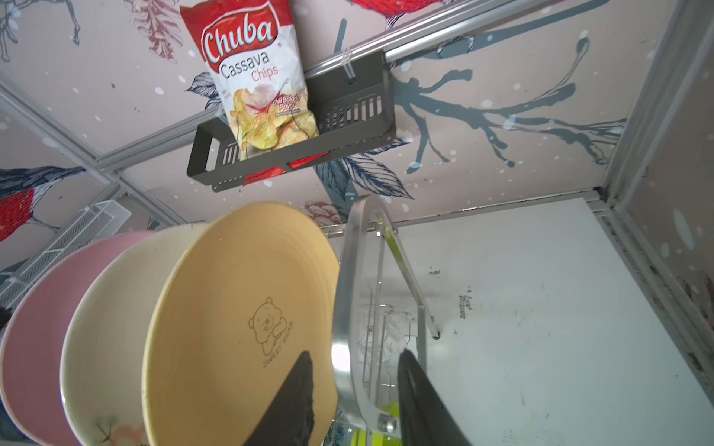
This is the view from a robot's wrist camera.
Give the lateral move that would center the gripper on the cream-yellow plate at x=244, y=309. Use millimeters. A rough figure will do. 84 mm to the left
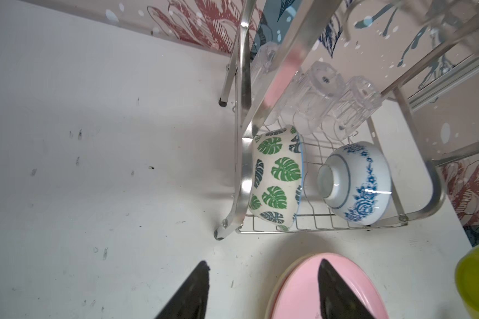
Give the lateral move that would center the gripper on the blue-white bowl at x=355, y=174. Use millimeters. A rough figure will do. 125 mm to the right
